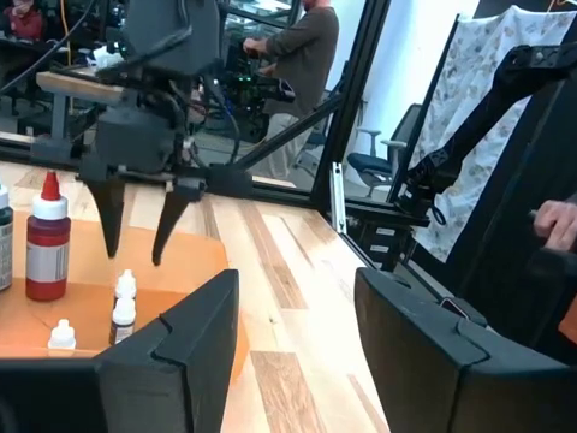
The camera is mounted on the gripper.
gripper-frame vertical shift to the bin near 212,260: Down 125 mm.
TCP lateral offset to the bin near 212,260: Left 66 mm.
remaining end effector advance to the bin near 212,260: 276 mm.
